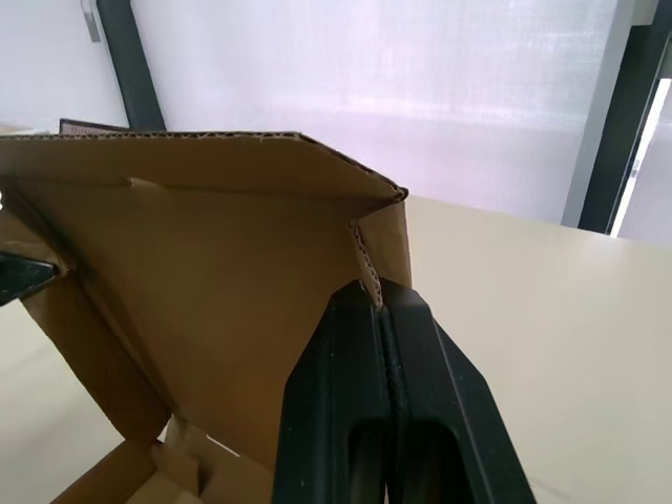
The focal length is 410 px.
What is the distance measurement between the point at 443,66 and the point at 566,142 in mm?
247

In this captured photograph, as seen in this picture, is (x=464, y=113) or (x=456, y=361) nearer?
(x=456, y=361)

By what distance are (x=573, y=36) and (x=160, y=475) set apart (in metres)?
0.728

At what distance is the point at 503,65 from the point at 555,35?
0.085 metres

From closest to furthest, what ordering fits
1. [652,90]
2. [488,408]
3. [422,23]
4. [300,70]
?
1. [488,408]
2. [652,90]
3. [422,23]
4. [300,70]

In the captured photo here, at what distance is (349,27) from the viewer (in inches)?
31.48

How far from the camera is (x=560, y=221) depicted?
0.741 metres

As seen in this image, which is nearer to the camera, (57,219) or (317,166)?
(317,166)

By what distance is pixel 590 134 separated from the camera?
2.121ft

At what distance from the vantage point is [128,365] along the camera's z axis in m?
0.225

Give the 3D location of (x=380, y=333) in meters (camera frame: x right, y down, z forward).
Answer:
(0.008, 0.014, 0.071)

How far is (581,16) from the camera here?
0.578m

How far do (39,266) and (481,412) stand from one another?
182 mm

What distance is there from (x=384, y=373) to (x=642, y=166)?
78.1 centimetres

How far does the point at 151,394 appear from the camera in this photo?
0.241 m

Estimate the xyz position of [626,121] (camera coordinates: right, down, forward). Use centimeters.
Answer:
(43.6, -19.7, 61.2)

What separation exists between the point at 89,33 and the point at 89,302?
4.489ft

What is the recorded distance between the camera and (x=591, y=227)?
712 millimetres

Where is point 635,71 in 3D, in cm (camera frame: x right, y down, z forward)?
(42.3, -25.4, 57.6)

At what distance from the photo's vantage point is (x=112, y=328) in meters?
0.211

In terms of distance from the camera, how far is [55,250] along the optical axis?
173 mm

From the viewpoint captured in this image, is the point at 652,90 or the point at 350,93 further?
the point at 350,93

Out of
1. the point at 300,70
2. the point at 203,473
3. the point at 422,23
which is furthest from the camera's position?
the point at 300,70
